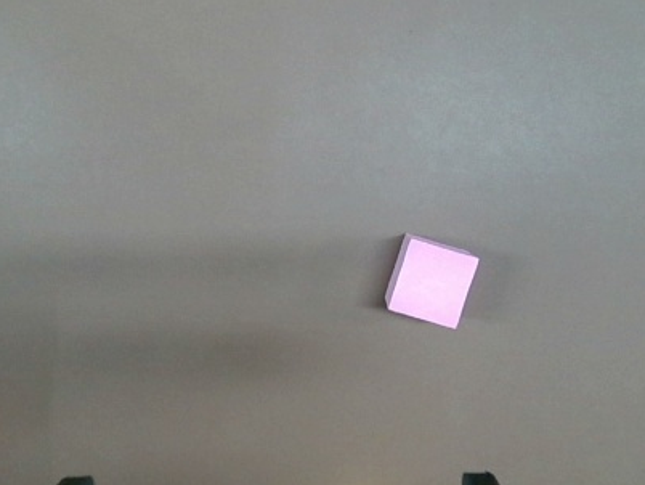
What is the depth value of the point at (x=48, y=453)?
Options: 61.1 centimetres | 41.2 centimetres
61.1 centimetres
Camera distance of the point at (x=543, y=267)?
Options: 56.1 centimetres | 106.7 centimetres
56.1 centimetres
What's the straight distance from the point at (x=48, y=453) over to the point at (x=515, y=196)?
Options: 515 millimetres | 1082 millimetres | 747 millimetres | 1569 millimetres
515 millimetres
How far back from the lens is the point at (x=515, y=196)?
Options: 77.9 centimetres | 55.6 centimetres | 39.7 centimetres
55.6 centimetres
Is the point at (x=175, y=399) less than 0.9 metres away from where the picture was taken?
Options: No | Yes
Yes
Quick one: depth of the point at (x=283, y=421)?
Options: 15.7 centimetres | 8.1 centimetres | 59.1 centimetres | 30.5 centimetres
59.1 centimetres
